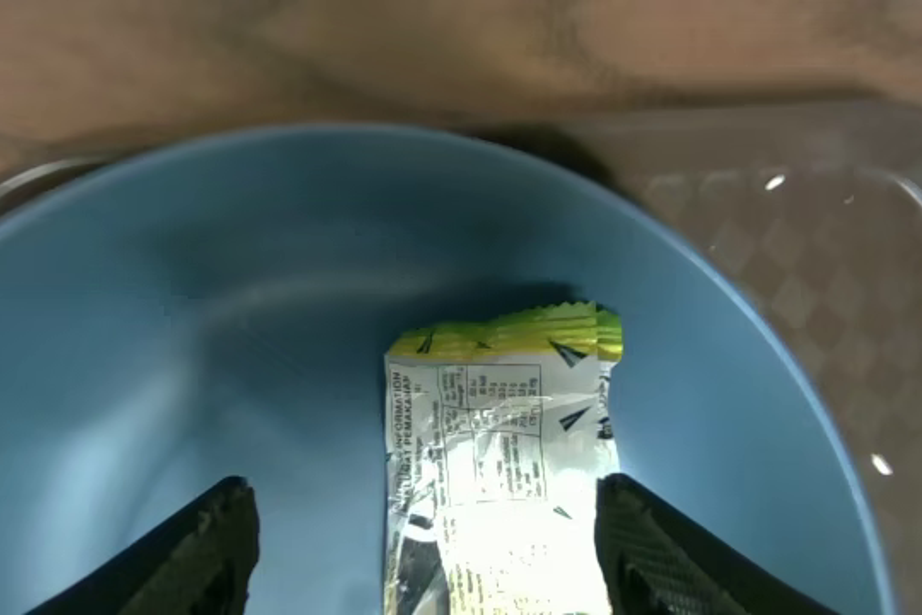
Query: How close are the fingertips to the blue bowl at (130, 352), distance-wise? A rough figure will do. Tell me briefly.
Result: 3 inches away.
